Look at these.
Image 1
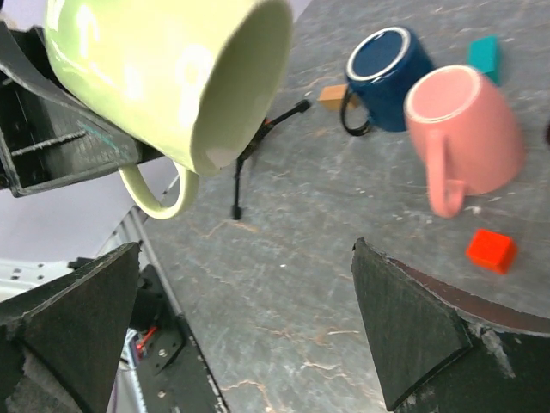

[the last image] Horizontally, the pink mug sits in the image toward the right.
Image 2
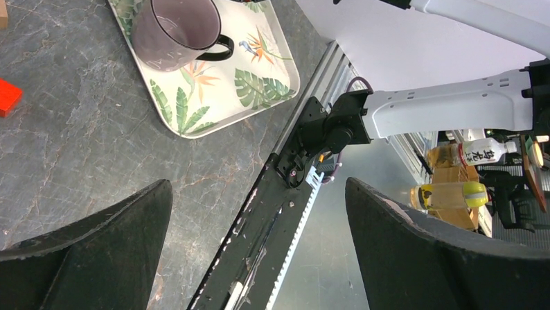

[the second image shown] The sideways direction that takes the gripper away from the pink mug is right.
